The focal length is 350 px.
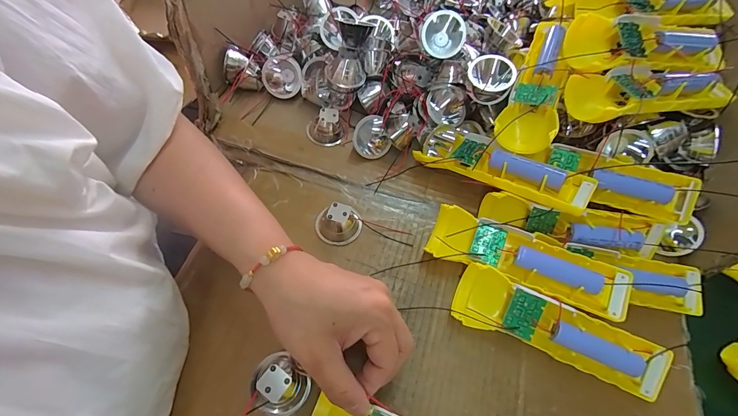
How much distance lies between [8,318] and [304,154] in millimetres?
253

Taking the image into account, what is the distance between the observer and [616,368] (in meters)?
0.25

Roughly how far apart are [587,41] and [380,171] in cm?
21.7

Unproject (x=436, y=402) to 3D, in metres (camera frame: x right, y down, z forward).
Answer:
(0.051, 0.147, 0.262)

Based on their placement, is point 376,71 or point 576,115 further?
point 376,71

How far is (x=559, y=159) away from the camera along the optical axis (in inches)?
12.38

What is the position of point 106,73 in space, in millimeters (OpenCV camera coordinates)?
(-160, -82, 211)

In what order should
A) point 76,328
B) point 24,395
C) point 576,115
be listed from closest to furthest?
1. point 24,395
2. point 76,328
3. point 576,115

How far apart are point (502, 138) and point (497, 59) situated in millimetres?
76

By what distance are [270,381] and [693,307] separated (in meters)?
0.34

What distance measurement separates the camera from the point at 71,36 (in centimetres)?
18.9

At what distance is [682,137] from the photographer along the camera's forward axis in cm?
30.1

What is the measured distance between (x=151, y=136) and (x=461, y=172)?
26.0cm

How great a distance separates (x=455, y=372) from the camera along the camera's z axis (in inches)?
10.74

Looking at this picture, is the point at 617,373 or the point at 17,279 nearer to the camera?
the point at 17,279

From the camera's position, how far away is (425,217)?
0.34 metres

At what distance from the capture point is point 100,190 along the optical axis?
0.654 feet

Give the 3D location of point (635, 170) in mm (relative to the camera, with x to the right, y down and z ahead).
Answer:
(226, -32, 293)

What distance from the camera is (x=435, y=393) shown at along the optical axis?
0.870ft

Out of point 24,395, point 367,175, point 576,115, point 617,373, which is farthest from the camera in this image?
point 367,175

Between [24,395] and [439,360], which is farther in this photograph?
[439,360]

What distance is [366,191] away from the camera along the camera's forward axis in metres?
0.35
